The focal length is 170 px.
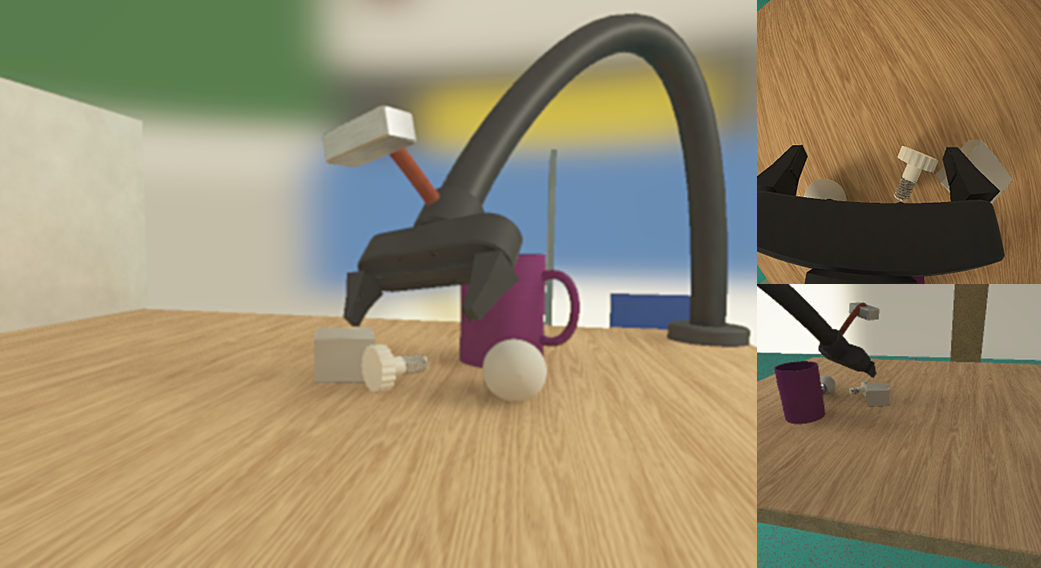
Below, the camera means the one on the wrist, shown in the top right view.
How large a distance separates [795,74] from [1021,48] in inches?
12.55

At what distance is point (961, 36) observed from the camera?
18.3cm

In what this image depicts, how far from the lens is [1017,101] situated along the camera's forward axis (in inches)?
7.03

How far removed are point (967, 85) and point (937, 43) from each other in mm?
63

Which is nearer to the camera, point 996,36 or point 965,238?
point 965,238

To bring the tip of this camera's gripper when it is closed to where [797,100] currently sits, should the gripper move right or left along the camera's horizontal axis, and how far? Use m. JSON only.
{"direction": "left", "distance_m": 0.114}

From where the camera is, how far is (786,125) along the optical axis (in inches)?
7.87

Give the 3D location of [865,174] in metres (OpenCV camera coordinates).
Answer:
(-0.038, 0.037, 0.192)

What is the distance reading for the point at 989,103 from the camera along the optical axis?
0.595 feet

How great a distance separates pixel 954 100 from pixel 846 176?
0.150m

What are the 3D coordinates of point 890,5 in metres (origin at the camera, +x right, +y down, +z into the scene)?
(-0.004, -0.189, 0.189)

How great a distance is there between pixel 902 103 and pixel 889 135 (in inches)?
1.49

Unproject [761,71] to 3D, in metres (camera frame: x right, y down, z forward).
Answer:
(-0.222, -0.119, 0.205)

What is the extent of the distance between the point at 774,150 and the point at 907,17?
0.260 metres

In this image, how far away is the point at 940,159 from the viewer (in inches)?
7.32

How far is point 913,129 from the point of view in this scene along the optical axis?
0.617 ft

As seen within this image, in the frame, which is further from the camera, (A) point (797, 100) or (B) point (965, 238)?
(A) point (797, 100)

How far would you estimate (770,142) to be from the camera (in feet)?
0.664

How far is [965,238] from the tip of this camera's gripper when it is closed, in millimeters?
86

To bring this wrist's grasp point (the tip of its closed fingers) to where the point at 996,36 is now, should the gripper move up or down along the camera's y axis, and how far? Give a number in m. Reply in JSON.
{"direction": "up", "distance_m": 0.146}

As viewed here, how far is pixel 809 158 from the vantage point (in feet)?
0.647

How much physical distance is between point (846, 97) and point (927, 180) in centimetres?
13.3

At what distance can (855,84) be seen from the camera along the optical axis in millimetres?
193
